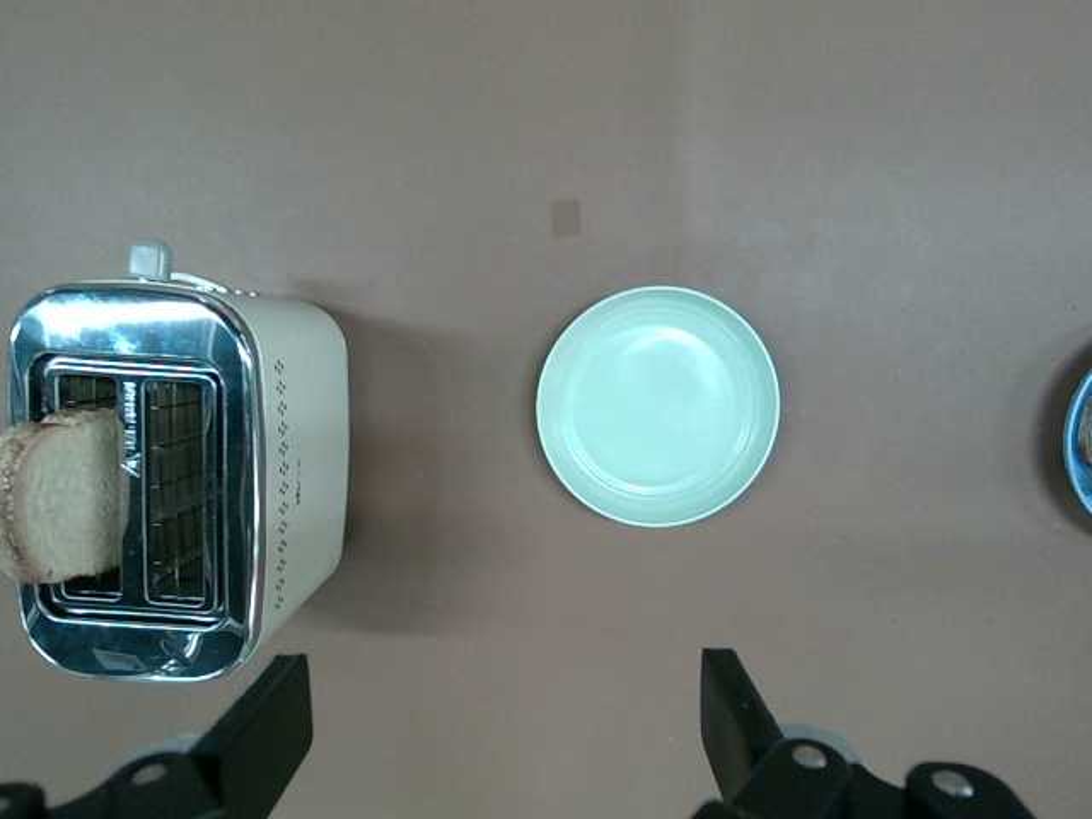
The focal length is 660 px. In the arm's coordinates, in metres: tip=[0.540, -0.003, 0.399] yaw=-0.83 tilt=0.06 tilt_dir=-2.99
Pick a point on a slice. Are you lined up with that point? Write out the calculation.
Slice: at (62, 478)
Going straight down, the gripper lands at: (555, 426)
Error right in the picture ~ -0.276 m
Error up in the picture ~ 0.002 m
Picture right, in the arm's axes = (cos(yaw), sin(yaw)) = (cos(-0.83), sin(-0.83)) = (0.675, -0.738)
Picture up, in the arm's axes = (-sin(yaw), cos(yaw)) = (0.738, 0.675)
Move = error right * picture right + error up * picture up = -0.276 * (0.675, -0.738) + 0.002 * (0.738, 0.675) = (-0.185, 0.205) m
Goal = tip + move = (0.540, -0.003) + (-0.185, 0.205) = (0.355, 0.202) m
Length of the move = sqrt((-0.185)**2 + 0.205**2) = 0.276 m
Lined up (within 0.02 m)? 0.276 >= 0.02, so no
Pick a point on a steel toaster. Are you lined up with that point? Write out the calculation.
Steel toaster: at (226, 383)
Going straight down, the gripper lands at: (555, 426)
Error right in the picture ~ -0.186 m
Error up in the picture ~ 0.054 m
Picture right, in the arm's axes = (cos(yaw), sin(yaw)) = (cos(-0.83), sin(-0.83)) = (0.675, -0.738)
Picture up, in the arm's axes = (-sin(yaw), cos(yaw)) = (0.738, 0.675)
Move = error right * picture right + error up * picture up = -0.186 * (0.675, -0.738) + 0.054 * (0.738, 0.675) = (-0.086, 0.174) m
Goal = tip + move = (0.540, -0.003) + (-0.086, 0.174) = (0.454, 0.171) m
Length of the move = sqrt((-0.086)**2 + 0.174**2) = 0.194 m
Lined up (within 0.02 m)? 0.194 >= 0.02, so no
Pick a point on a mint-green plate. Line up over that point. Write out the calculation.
Mint-green plate: at (657, 408)
Going straight down, the gripper lands at: (555, 426)
Error right in the picture ~ 0.086 m
Error up in the picture ~ 0.013 m
Picture right, in the arm's axes = (cos(yaw), sin(yaw)) = (cos(-0.83), sin(-0.83)) = (0.675, -0.738)
Picture up, in the arm's axes = (-sin(yaw), cos(yaw)) = (0.738, 0.675)
Move = error right * picture right + error up * picture up = 0.086 * (0.675, -0.738) + 0.013 * (0.738, 0.675) = (0.068, -0.055) m
Goal = tip + move = (0.540, -0.003) + (0.068, -0.055) = (0.608, -0.058) m
Length of the move = sqrt(0.068**2 + (-0.055)**2) = 0.087 m
Already lined up (within 0.02 m)? 0.087 >= 0.02, so no
